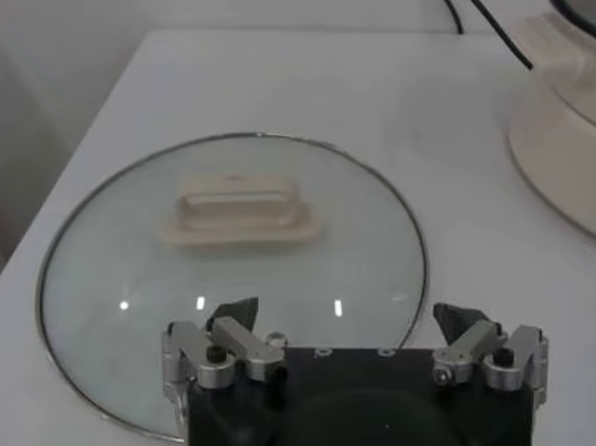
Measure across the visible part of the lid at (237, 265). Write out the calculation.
Real size ≈ 28.6 cm
Opposite edges: (45, 342), (402, 200)
Size in pixels = √((402 - 45)² + (342 - 200)²) = 384 px
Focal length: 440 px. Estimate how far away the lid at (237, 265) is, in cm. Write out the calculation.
Distance = focal length · real size / size in pixels = 440 · 28.6 / 384 = 32.8 cm
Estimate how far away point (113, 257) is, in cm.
32.5
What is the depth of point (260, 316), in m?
0.299
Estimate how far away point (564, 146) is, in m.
0.363
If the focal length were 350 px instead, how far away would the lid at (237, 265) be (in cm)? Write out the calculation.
Distance = focal length · real size / size in pixels = 350 · 28.6 / 384 = 26.1 cm
